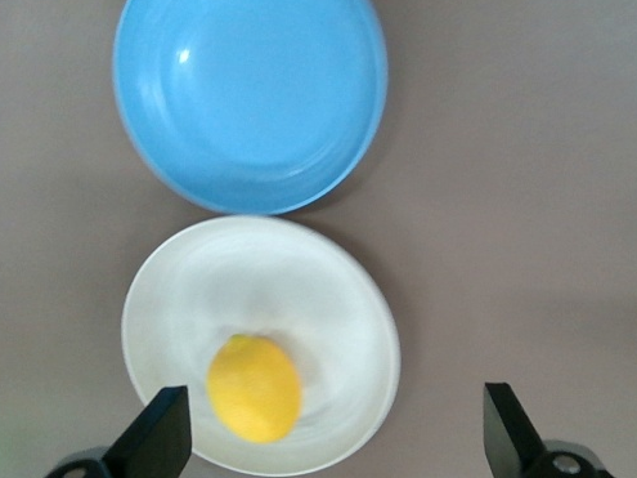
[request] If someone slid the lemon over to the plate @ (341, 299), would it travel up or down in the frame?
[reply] up
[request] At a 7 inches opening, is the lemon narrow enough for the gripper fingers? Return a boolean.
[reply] True
